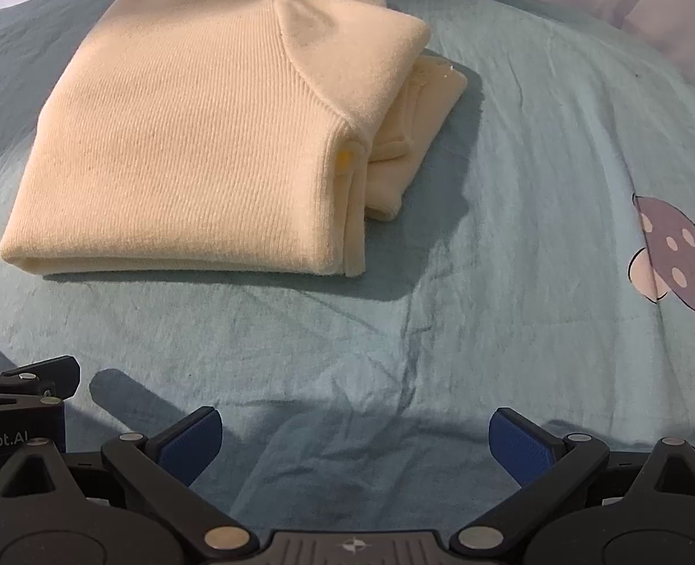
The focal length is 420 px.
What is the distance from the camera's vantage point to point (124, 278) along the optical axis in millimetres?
207

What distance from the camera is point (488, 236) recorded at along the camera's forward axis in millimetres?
221

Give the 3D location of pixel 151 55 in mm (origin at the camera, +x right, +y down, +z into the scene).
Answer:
(-111, -132, 208)

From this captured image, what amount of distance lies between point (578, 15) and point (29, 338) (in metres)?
0.580

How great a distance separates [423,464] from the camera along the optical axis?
0.167m

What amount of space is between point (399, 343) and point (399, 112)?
113mm

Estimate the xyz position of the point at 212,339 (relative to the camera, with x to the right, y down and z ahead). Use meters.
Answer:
(-0.062, 0.026, 0.195)

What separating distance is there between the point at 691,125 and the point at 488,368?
1.035 ft

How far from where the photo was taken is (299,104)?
0.181 meters

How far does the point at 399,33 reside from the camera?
0.717 ft

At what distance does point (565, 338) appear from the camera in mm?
198

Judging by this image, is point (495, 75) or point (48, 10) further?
point (48, 10)

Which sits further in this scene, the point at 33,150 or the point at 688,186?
the point at 688,186

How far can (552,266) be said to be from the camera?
21.5 cm

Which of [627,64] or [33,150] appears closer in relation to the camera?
[33,150]

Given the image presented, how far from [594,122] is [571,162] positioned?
0.058 meters

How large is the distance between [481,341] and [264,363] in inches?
3.96

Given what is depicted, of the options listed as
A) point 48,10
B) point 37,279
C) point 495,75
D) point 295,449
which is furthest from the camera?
point 48,10

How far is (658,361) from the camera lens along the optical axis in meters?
0.188

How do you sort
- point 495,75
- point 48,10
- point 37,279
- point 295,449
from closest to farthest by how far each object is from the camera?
point 295,449, point 37,279, point 495,75, point 48,10

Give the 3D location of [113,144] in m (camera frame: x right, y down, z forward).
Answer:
(-0.113, -0.069, 0.183)

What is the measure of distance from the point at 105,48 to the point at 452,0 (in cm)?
29.5

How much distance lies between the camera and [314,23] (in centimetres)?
22.4
